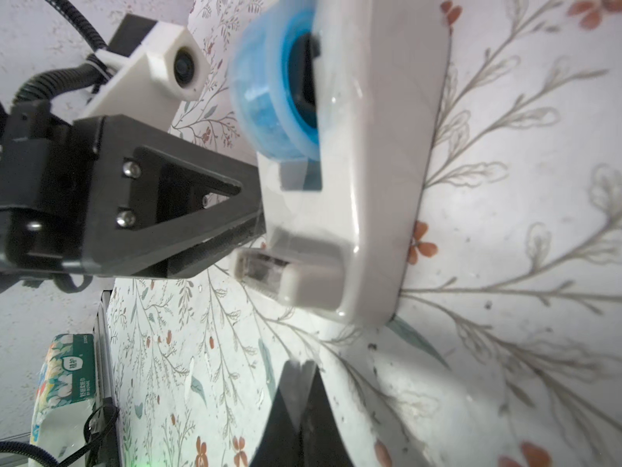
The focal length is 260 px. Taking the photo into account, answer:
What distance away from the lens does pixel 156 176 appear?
12.3cm

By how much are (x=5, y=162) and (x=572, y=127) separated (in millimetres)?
189

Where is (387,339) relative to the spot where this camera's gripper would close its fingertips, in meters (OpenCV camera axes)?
(0.031, -0.013, 0.001)

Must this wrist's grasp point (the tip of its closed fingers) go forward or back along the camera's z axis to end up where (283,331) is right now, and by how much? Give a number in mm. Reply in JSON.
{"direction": "forward", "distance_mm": 38}

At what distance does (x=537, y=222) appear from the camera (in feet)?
0.239

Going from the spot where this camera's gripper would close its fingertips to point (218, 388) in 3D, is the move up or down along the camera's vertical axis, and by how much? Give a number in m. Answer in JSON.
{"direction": "down", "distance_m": 0.043}

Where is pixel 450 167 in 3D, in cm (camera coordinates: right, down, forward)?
(4.7, -2.1, 9.0)

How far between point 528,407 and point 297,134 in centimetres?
9.1

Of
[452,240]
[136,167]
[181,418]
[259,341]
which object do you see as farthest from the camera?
[181,418]

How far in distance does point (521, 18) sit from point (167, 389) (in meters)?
0.296

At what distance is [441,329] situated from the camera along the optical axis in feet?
0.279

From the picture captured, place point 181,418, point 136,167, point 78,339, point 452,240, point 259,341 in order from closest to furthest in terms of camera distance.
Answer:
point 452,240 < point 136,167 < point 259,341 < point 181,418 < point 78,339

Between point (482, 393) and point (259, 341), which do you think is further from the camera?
point (259, 341)

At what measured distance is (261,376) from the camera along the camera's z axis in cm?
14.0

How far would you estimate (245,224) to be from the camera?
5.33 inches

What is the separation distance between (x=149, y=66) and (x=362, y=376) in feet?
0.606

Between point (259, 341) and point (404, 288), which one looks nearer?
point (404, 288)

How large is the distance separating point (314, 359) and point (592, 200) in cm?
10.4

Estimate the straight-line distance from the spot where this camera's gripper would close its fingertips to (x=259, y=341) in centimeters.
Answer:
5.6

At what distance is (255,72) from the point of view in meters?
0.072

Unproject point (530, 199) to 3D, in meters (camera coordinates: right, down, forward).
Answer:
(0.061, -0.009, 0.074)

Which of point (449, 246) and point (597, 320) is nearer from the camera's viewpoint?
point (597, 320)

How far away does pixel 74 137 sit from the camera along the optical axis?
0.359 feet

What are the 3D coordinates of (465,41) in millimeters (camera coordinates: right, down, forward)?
(54, -63, 93)

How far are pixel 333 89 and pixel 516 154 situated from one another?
0.056 meters

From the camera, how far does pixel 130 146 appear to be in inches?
4.42

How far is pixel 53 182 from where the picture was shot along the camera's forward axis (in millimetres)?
97
